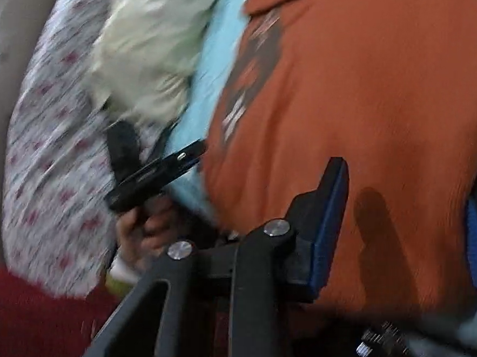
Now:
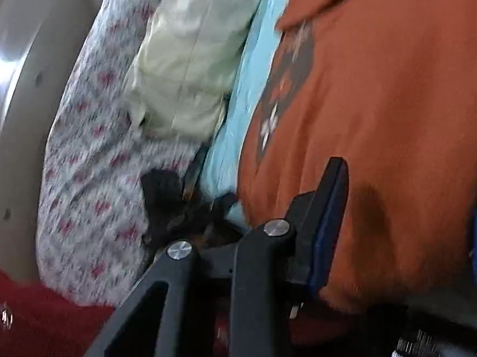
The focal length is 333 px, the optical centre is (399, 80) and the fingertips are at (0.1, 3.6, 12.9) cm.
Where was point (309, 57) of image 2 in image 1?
[278, 44]
